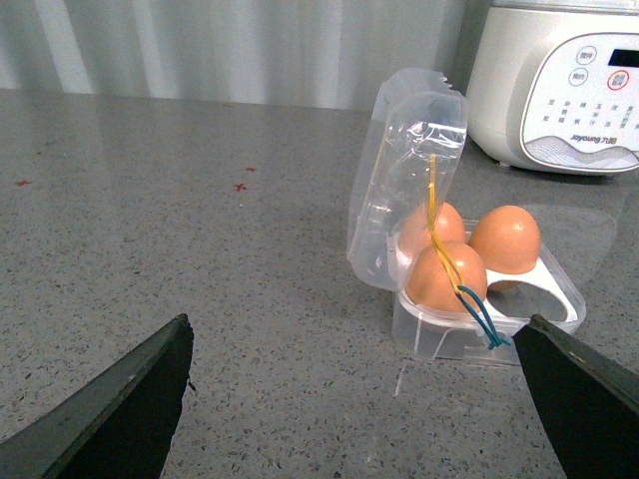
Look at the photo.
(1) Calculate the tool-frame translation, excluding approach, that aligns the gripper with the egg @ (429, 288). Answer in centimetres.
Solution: 4.9 right; 5.4 down
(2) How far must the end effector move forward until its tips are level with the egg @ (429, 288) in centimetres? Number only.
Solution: 9.1
